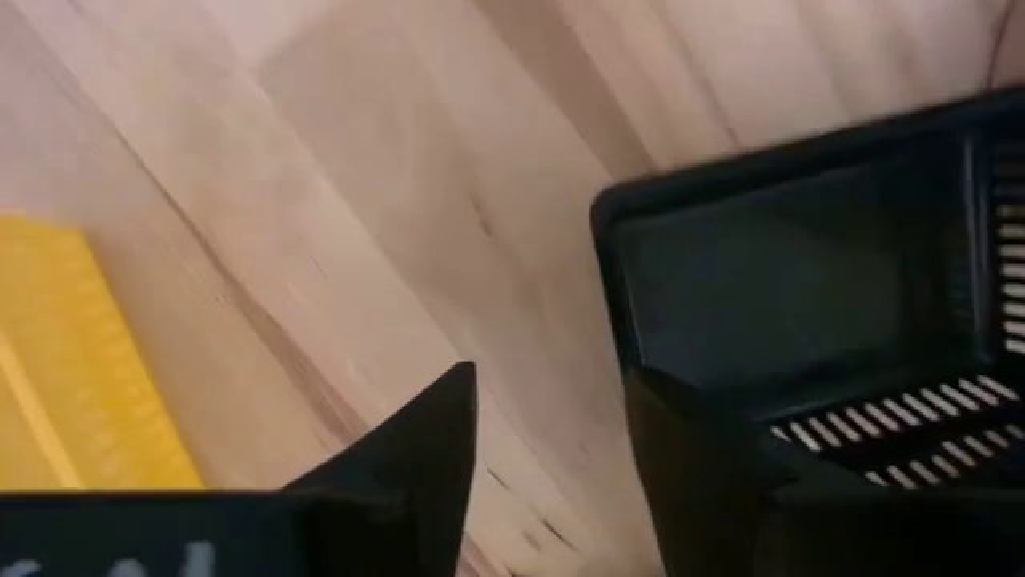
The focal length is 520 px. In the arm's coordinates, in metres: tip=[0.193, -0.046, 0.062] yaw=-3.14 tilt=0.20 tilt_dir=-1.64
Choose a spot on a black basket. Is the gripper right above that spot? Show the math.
Black basket: pixel (812, 262)
Spot straight below the gripper: (537, 308)
Gap right in the image ≈ 0.099 m
Gap up in the image ≈ 0.016 m
Image right, in the arm's axes = (cos(yaw), sin(yaw)) = (cos(-3.14), sin(-3.14)) = (-1.000, -0.002)
Image up, in the arm's axes = (-sin(yaw), cos(yaw)) = (0.002, -1.000)
Move = gap right × image right + gap up × image up = 0.099 × (-1.000, -0.002) + 0.016 × (0.002, -1.000) = (-0.099, -0.016) m
Goal = tip + move = (0.193, -0.046) + (-0.099, -0.016) = (0.094, -0.062) m
Length of the move = √((-0.099)² + (-0.016)²) = 0.100 m
Lined up (within 0.02 m)? 0.100 ≥ 0.02, so no
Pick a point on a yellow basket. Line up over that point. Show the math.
Yellow basket: pixel (90, 438)
Spot straight below the gripper: (537, 308)
Gap right in the image ≈ -0.127 m
Gap up in the image ≈ -0.029 m
Image right, in the arm's axes = (cos(yaw), sin(yaw)) = (cos(-3.14), sin(-3.14)) = (-1.000, -0.002)
Image up, in the arm's axes = (-sin(yaw), cos(yaw)) = (0.002, -1.000)
Move = gap right × image right + gap up × image up = -0.127 × (-1.000, -0.002) + (-0.029) × (0.002, -1.000) = (0.127, 0.029) m
Goal = tip + move = (0.193, -0.046) + (0.127, 0.029) = (0.320, -0.017) m
Length of the move = √(0.127² + 0.029²) = 0.130 m
Lined up before the move (within 0.02 m)? 0.130 ≥ 0.02, so no
